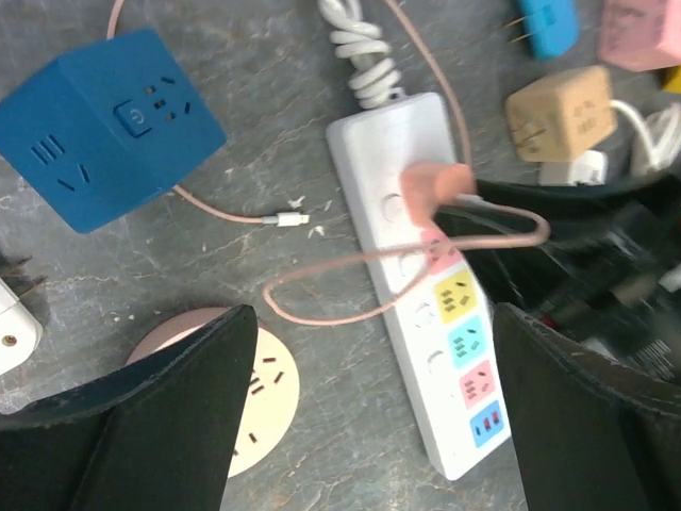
Query: Estimate the actual length of the blue cube socket. Report lengths in cm.
Result: ~8.1cm
Query: Estimate how far the plug located at column 434, row 190 lies from the strip located at column 388, row 138 in the physical scene. Report lengths in cm.
Result: ~4.9cm
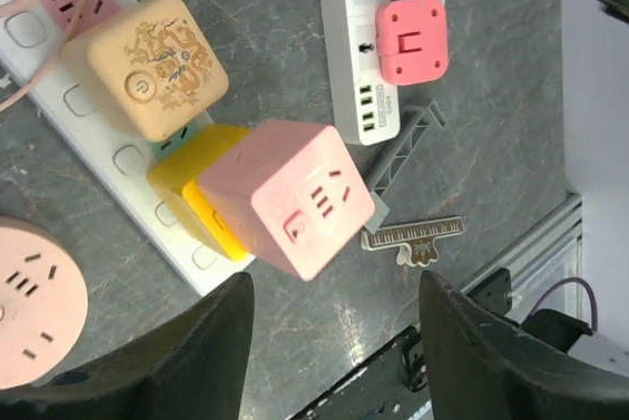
Query: Estimate how far the yellow plug located at column 194, row 167 lies from the tan cube adapter located at column 156, row 77 in the physical scene. Report lengths in cm.
Result: ~5.4cm
